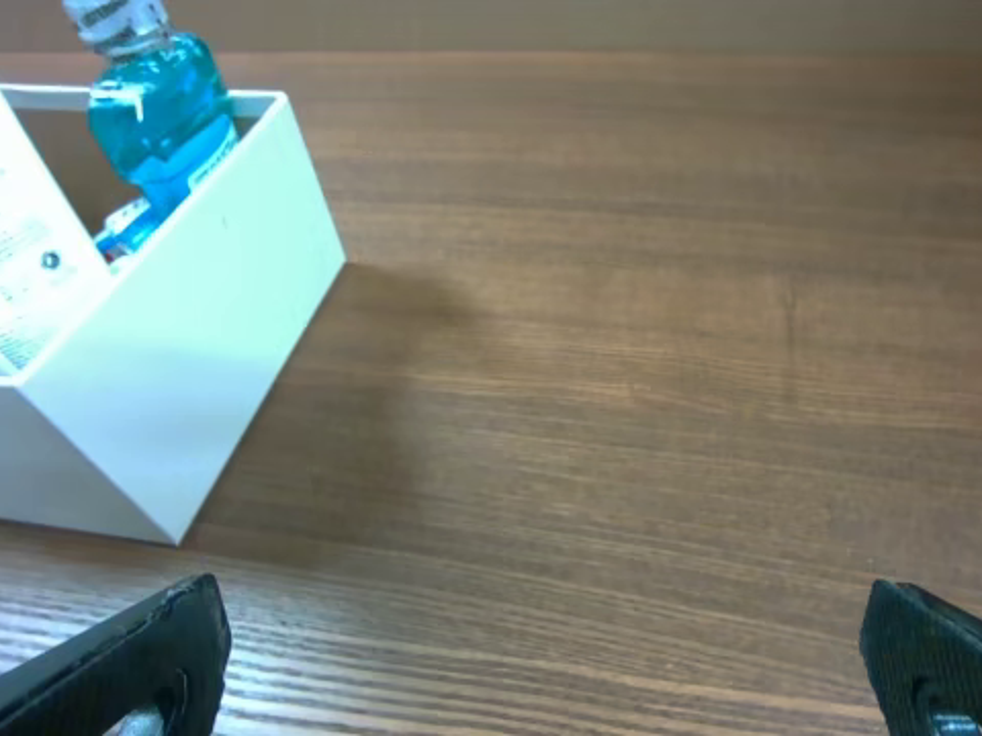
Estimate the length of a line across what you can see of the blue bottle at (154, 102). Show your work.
Actual span ≈ 5.9 cm
Edge pixels: (89, 116), (225, 88)
Span in the image = sqrt((225 - 89)^2 + (116 - 88)^2) = 139 px
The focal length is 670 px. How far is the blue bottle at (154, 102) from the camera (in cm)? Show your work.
Distance = focal length * actual span / span in the image = 670 * 5.9 / 139 = 28.4 cm
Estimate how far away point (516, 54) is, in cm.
57.1
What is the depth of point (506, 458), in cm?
29.3
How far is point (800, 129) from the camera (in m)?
0.466
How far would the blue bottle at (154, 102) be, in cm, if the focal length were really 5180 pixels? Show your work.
Distance = focal length * actual span / span in the image = 5180 * 5.9 / 139 = 219.9 cm
